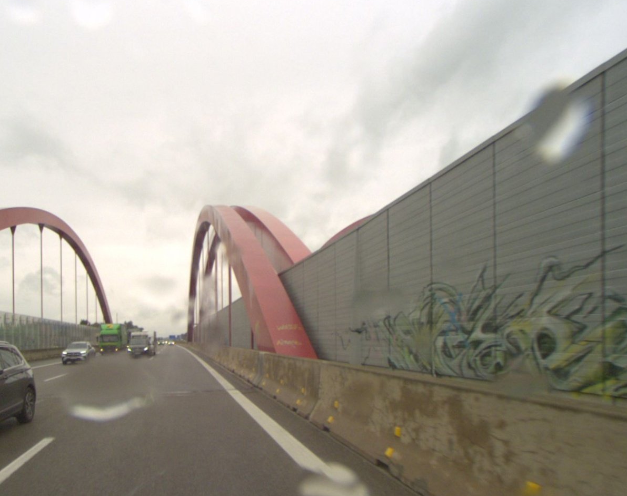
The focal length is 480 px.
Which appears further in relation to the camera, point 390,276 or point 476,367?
point 390,276

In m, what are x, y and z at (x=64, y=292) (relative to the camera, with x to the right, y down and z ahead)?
(-33.23, 5.25, 58.39)

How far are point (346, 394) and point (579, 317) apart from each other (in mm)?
3060

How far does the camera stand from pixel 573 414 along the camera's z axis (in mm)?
7205

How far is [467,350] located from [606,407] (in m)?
2.99

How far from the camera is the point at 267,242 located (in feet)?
105

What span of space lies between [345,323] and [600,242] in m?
9.27

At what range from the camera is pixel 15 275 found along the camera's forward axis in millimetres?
39568

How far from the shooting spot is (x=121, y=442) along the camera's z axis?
684 centimetres

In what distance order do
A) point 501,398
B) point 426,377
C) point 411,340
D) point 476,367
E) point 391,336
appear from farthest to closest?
point 391,336
point 411,340
point 426,377
point 476,367
point 501,398

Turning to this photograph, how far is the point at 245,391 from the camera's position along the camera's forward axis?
14.1m

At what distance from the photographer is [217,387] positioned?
1498 centimetres

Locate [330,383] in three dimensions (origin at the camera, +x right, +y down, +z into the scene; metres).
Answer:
(0.22, 2.10, 7.57)

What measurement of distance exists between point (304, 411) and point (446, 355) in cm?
308

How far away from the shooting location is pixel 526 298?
823cm

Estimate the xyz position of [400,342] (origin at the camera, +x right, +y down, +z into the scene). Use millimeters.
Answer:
(1870, 2250, 12032)

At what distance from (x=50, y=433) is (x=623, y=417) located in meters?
8.35

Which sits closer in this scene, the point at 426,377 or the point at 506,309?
the point at 506,309

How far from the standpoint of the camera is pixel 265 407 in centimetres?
1081

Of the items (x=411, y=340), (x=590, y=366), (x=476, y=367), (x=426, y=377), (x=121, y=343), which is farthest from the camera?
(x=121, y=343)

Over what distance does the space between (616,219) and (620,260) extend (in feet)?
1.60

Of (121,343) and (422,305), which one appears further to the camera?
(121,343)

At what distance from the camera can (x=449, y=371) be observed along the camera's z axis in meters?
9.94
